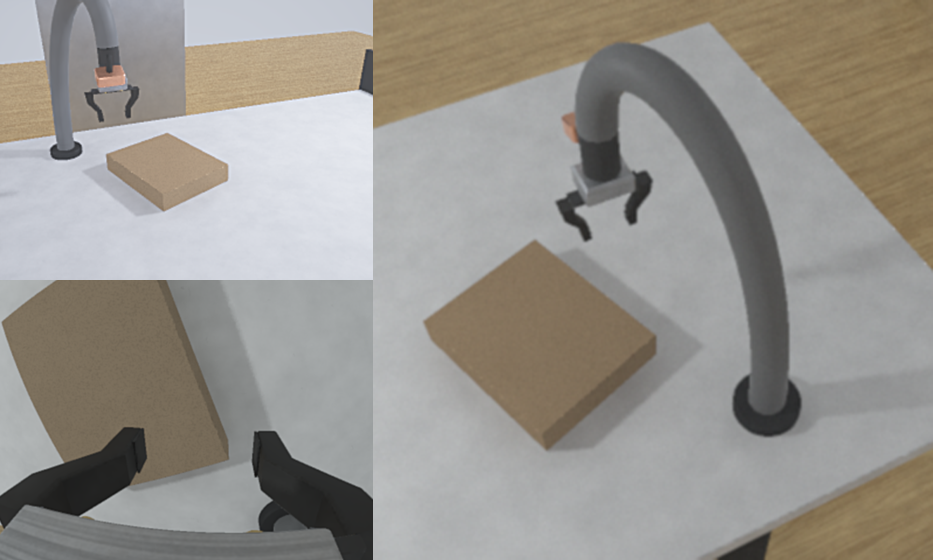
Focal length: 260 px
what's the real distance point (171, 295) to the box at pixel (116, 363)
9.6cm

what's the real distance point (35, 430) to point (299, 405)
38.2cm

what's the real distance point (274, 334) to point (301, 350)
3.7cm

